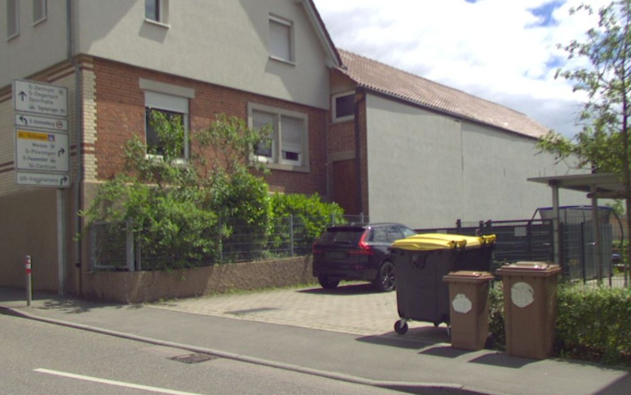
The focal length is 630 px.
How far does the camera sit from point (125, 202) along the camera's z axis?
14500 millimetres

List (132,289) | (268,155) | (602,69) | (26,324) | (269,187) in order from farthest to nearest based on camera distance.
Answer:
(268,155) → (269,187) → (132,289) → (26,324) → (602,69)

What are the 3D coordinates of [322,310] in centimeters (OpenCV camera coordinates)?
(11, 194, 1107)

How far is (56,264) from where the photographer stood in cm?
1409

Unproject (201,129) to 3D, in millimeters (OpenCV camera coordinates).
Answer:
(-3031, -1756, 16481)

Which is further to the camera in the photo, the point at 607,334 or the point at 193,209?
the point at 193,209

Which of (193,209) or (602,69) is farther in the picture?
(193,209)

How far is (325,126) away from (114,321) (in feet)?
38.9

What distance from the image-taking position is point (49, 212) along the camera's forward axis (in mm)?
14530

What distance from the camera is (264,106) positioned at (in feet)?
60.5

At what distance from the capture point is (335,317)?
396 inches

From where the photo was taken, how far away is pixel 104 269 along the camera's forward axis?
12962 mm

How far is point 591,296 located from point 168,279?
8658 millimetres

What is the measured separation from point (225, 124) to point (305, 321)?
22.6ft

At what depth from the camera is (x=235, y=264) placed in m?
14.9

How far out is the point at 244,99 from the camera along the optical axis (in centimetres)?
1785

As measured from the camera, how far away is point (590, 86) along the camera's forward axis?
926 cm

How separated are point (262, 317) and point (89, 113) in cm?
687

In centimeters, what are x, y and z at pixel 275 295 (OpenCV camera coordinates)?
(-89, 209, 1374)

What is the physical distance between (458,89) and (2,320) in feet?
86.9

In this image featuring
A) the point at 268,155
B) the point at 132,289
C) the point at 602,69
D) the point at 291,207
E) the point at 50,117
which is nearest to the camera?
the point at 602,69

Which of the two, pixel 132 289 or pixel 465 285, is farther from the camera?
pixel 132 289

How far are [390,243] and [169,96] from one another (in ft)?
29.6
